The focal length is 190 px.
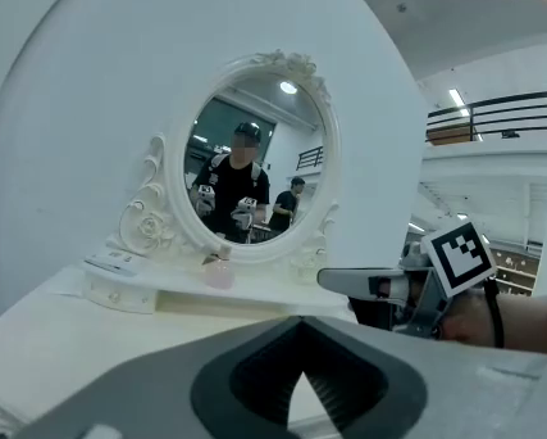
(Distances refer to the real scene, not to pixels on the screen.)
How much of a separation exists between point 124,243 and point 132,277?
135 millimetres

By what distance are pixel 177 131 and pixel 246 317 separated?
543mm

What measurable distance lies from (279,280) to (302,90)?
0.66 metres

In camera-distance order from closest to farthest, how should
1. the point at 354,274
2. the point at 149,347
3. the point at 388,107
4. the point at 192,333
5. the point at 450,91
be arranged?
the point at 354,274 < the point at 149,347 < the point at 192,333 < the point at 388,107 < the point at 450,91

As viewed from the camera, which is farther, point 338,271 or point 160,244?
point 160,244

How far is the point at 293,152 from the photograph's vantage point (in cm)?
63.4

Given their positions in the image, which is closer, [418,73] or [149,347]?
[149,347]

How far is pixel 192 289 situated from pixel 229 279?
10.2 cm

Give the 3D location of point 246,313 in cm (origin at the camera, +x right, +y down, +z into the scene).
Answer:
(-8.4, 27.8, 54.0)

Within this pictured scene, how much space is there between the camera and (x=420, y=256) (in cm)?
17.2

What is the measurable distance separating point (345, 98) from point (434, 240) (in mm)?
694

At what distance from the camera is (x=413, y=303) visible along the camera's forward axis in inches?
6.36

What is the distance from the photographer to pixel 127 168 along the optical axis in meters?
0.45

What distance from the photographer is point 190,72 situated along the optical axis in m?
0.46

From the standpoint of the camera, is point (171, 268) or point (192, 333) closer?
point (192, 333)

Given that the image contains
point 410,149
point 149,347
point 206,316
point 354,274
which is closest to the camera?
point 354,274

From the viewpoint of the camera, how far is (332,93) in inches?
23.70

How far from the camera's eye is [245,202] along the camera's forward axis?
60.0 centimetres

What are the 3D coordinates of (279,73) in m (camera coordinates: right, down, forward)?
(0.010, -0.475, 0.545)

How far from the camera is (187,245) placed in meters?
0.52

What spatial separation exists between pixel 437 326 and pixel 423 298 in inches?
1.80

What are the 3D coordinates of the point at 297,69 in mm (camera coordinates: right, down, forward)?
(67, -490, 536)

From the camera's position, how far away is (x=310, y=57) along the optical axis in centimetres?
53.4
